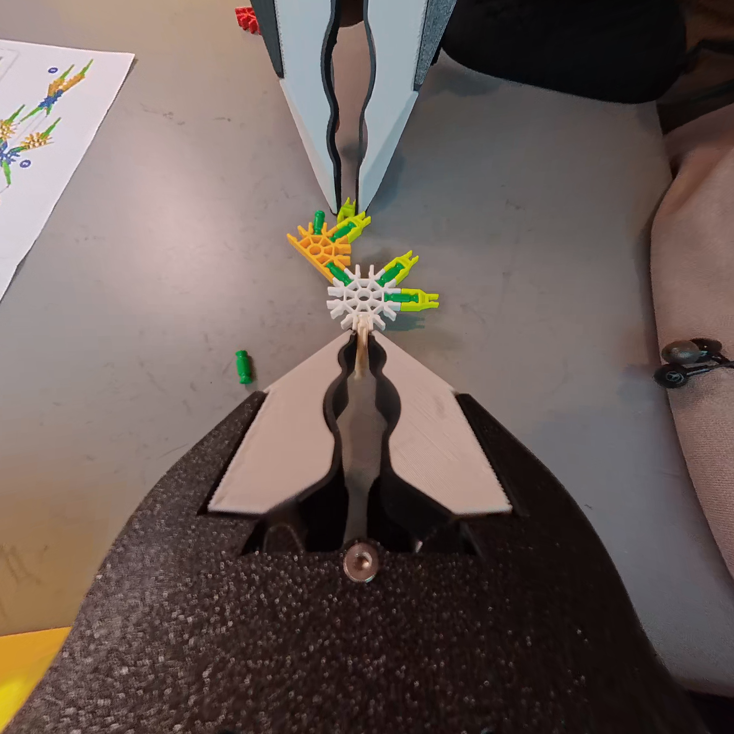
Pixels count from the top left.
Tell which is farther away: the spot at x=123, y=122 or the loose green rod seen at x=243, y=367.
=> In terms of distance to the camera, between the spot at x=123, y=122 and the loose green rod seen at x=243, y=367 the larger belongs to the spot at x=123, y=122.
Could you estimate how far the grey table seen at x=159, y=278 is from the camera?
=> The z-distance from the camera to the grey table seen at x=159, y=278 is 17.9 cm.
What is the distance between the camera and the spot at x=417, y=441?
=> The distance between the lens and the spot at x=417, y=441 is 8.0 cm.
